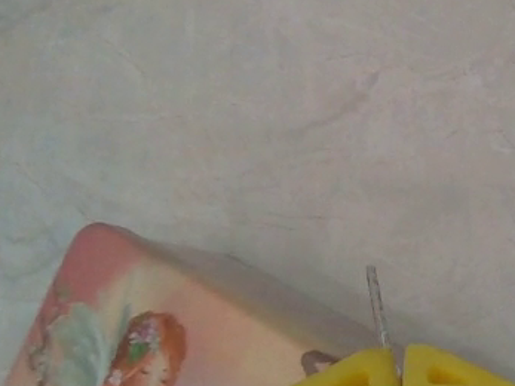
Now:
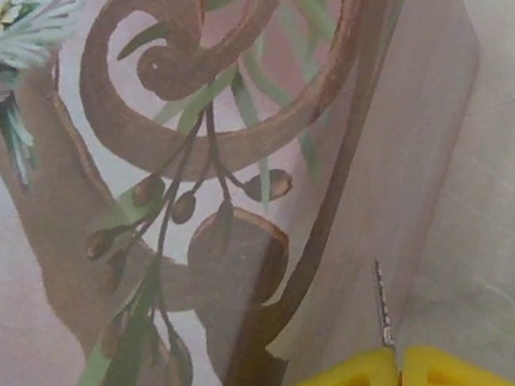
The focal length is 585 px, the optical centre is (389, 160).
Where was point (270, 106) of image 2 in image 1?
out of view
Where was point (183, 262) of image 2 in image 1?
out of view
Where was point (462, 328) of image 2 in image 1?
out of view
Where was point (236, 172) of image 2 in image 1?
out of view
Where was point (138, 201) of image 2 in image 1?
out of view
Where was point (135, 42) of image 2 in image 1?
out of view
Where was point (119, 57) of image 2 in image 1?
out of view
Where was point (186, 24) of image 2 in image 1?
out of view
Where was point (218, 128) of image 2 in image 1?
out of view
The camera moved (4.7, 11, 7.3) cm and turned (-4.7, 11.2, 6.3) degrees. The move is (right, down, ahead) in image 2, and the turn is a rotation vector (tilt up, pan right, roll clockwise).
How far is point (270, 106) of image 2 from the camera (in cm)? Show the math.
In image 1: out of view, so can't triangulate
Depth by eye ≈ 8.4 cm
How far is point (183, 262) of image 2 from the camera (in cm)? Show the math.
In image 1: out of view, so can't triangulate
Depth by eye ≈ 8.1 cm
